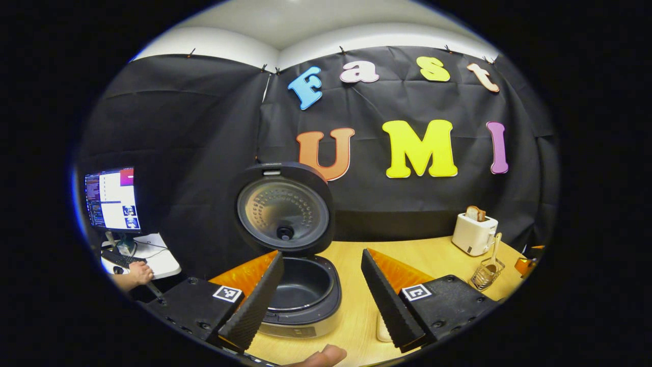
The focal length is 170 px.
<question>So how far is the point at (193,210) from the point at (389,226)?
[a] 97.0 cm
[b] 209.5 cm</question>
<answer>[a]</answer>
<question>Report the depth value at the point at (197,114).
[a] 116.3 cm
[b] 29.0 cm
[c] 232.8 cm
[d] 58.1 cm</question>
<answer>[d]</answer>
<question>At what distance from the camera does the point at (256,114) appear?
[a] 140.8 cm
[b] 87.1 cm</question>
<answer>[b]</answer>
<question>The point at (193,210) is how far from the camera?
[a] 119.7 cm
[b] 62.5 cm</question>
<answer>[b]</answer>
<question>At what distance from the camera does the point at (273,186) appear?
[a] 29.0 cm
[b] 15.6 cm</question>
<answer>[a]</answer>
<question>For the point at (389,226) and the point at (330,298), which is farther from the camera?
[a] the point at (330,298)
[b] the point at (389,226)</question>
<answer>[b]</answer>
